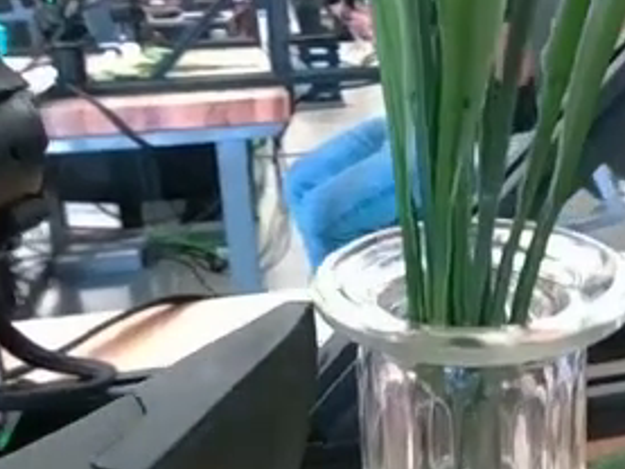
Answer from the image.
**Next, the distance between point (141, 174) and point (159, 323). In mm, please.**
1972 mm

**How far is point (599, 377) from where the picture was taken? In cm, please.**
28.6 cm

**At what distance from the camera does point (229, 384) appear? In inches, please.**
3.1 in

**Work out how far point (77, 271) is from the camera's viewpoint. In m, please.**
2.236 m

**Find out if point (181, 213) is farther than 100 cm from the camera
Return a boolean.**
true

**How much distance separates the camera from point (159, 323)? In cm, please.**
42.3 cm

